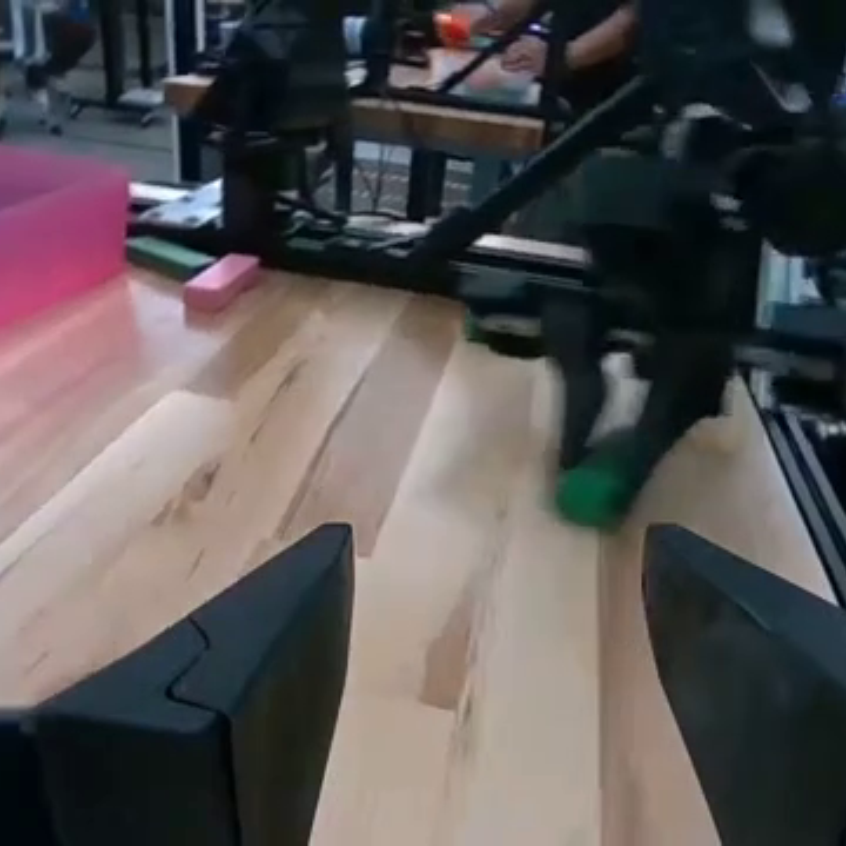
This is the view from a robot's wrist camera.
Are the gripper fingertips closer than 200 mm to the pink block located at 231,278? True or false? False
